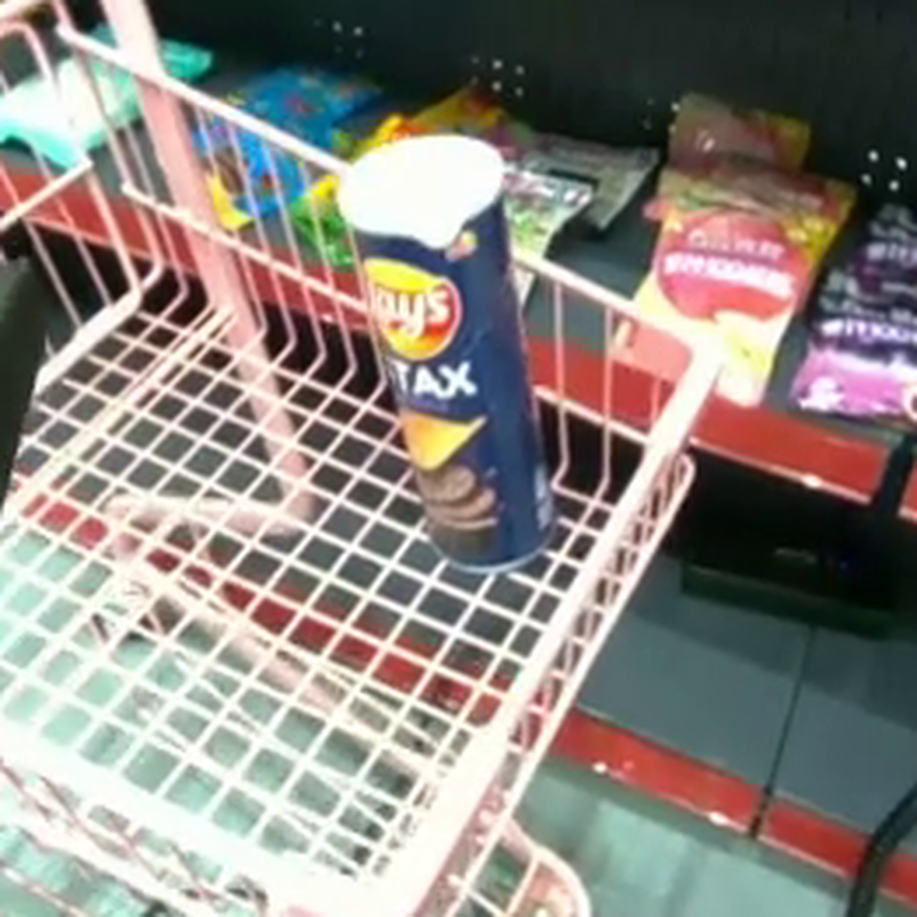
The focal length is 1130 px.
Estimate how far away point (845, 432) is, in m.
0.741
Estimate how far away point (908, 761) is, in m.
1.002
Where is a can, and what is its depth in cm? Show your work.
Location: (453, 397)
Edges: (384, 363), (523, 343)
Span in the image = √((523 - 384)² + (363 - 343)²) = 140 px
Actual span ≈ 5.8 cm
Distance = focal length × actual span / span in the image = 1130 × 5.8 / 140 = 46.8 cm
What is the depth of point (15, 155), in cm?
96.9
